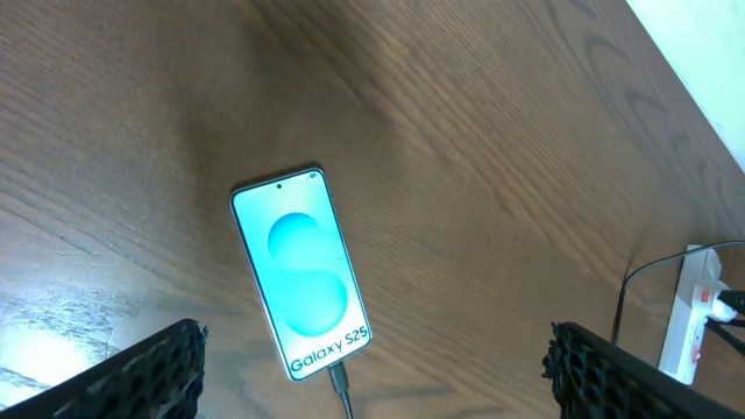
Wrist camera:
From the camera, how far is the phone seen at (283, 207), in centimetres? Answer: 27 cm or so.
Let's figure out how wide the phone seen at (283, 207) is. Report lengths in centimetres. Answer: roughly 7 cm
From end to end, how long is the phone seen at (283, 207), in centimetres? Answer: It's 14 cm long.
